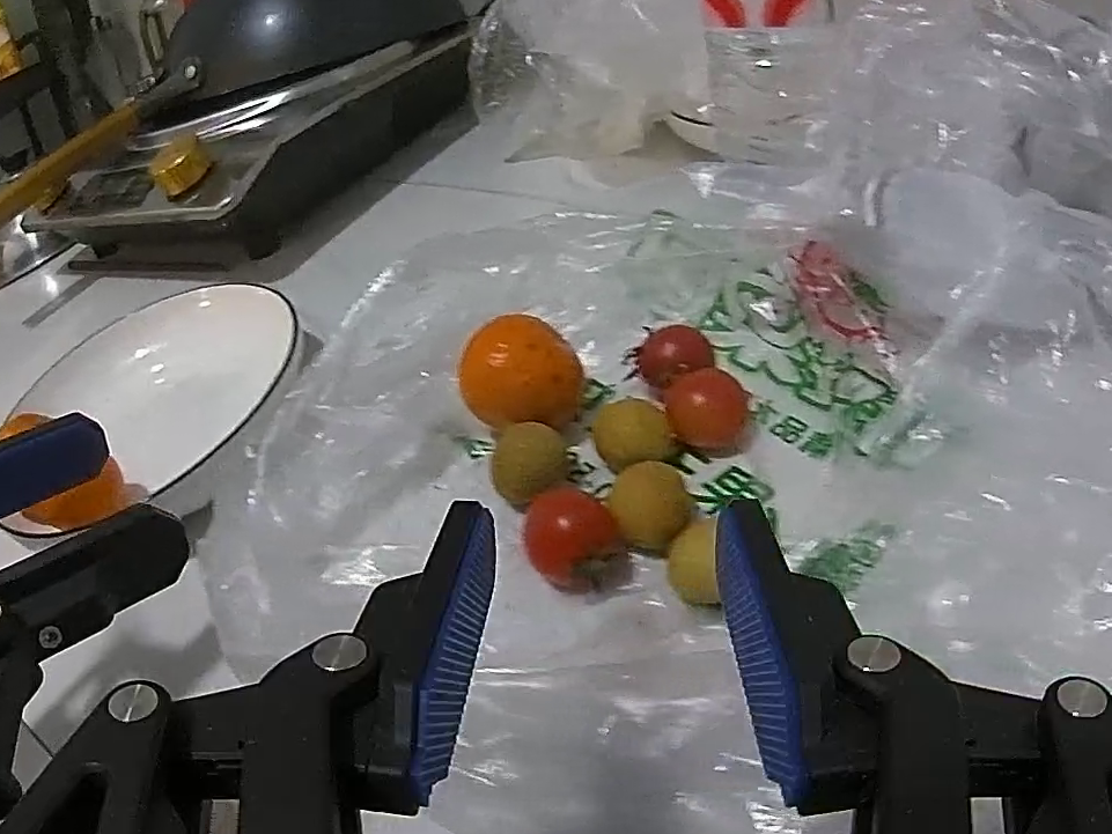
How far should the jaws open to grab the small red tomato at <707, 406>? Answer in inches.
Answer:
1.1
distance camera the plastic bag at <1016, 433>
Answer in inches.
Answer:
8.0
